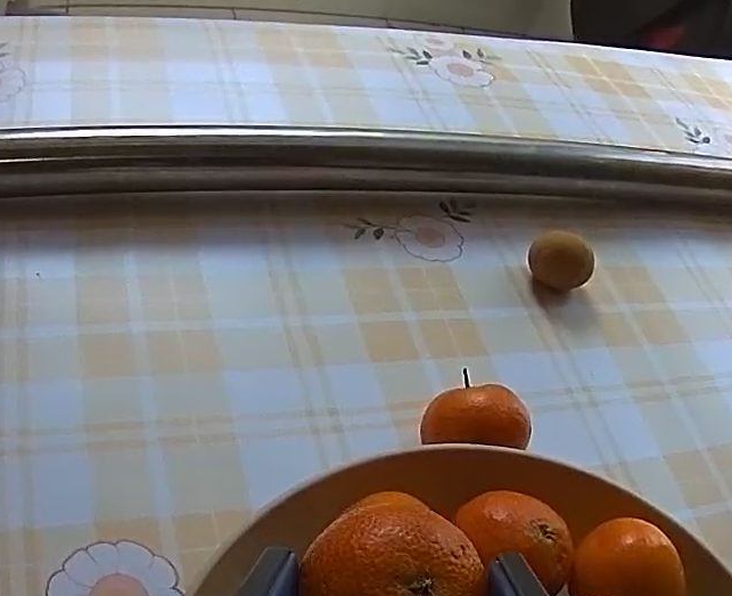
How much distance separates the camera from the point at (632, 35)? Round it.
Roughly 132 centimetres.

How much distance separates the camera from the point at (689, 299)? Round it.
Roughly 39 centimetres.

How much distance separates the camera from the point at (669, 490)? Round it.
Roughly 30 centimetres.

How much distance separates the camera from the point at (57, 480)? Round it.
Roughly 25 centimetres.

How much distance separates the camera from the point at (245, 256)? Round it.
Roughly 34 centimetres.

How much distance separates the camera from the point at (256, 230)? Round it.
Roughly 35 centimetres.

